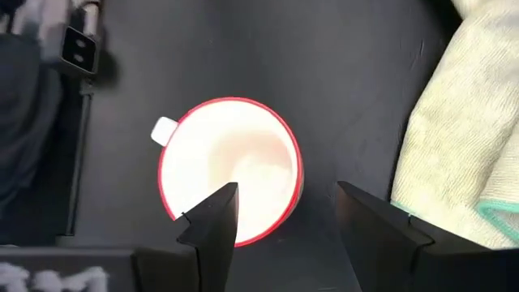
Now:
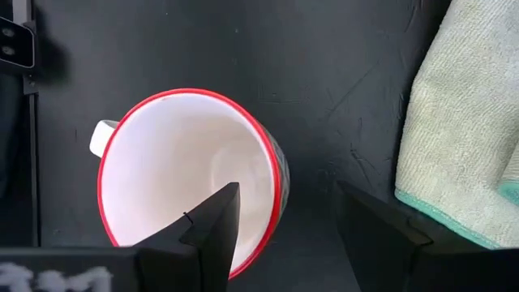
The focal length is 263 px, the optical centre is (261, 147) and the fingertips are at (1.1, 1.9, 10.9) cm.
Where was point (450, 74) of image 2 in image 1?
[440, 110]
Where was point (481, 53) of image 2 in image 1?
[464, 96]
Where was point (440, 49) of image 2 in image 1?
[432, 91]
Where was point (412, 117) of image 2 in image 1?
[407, 142]
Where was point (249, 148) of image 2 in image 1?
[270, 156]
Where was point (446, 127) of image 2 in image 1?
[435, 153]
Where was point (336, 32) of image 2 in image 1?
[349, 70]
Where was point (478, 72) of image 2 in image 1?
[462, 110]
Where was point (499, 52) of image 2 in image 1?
[478, 97]
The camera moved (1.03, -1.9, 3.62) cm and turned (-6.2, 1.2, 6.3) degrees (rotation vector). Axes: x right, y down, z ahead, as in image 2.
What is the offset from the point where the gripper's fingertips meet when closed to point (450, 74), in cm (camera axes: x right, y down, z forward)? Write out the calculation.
Same point in image 1: (440, 110)
Lens distortion: small
Corrected for the turn = (440, 110) rotated by (6.2, -1.2, -6.3) degrees = (430, 62)
Parallax in x = 430 - 450 = -20 px
Pixels from centre = 430 - 261 = 169 px
Depth = (focal length · move right - pixels from centre · move ahead) / parallax = (263 · 1.03 - 169 · 3.62) / (-20) = (270.89 - 611.78) / (-20) = -340.89 / (-20) = 17.0 cm
Right of the camera ≈ 12.4 cm
Down from the camera ≈ -4.8 cm
From the fingertips = (right, down, depth) - fingertips = (12.4, -4.8, 17.0) - (1.1, 1.9, 10.9) = (11.3, -6.7, 6.1) cm
Between the fingers? no
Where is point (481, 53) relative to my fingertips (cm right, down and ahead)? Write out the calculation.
Same point in image 1: (464, 96)
Lens distortion: small
Corrected for the turn = (464, 96) rotated by (6.2, -1.2, -6.3) degrees = (453, 44)
Parallax in x = 453 - 481 = -28 px
Pixels from centre = 453 - 261 = 192 px
Depth = (focal length · move right - pixels from centre · move ahead) / parallax = (263 · 1.03 - 192 · 3.62) / (-28) = (270.89 - 695.04) / (-28) = -424.15 / (-28) = 15.1 cm
Right of the camera ≈ 12.8 cm
Down from the camera ≈ -5.5 cm
From the fingertips = (right, down, depth) - fingertips = (12.8, -5.5, 15.1) - (1.1, 1.9, 10.9) = (11.7, -7.4, 4.2) cm
Between the fingers? no
